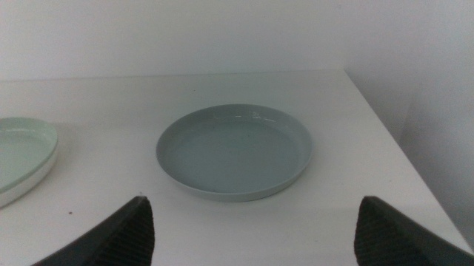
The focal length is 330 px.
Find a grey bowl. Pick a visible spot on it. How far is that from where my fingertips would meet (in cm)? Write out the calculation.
Where the fingertips would meet: pixel (255, 221), depth ≈ 11.9 cm
Grey bowl: pixel (233, 151), depth ≈ 40.6 cm
Ahead = object depth - fingertip depth = 40.6 - 11.9 = 28.7 cm
Right of the fingertips ≈ -1.1 cm
Down from the fingertips ≈ -0.9 cm
Straight-line distance = sqrt(ahead^2 + right^2 + down^2) = sqrt(28.7^2 + (-1.1)^2 + (-0.9)^2) = 28.7 cm
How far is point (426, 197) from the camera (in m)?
0.340
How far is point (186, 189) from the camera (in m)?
0.338
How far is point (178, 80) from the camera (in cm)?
59.8
